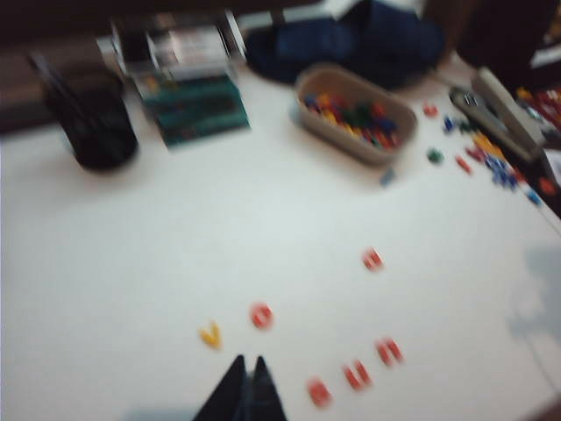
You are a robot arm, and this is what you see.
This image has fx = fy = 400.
[request] Lateral shift needed to align the end effector with the yellow letter at (209, 335)? Round it. Spell it out.
[reply] Eight centimetres to the left
[request] In the direction the gripper is pointing, how far off is the yellow letter at (209, 335)? Round it. Spell it out.
[reply] Twenty-five centimetres
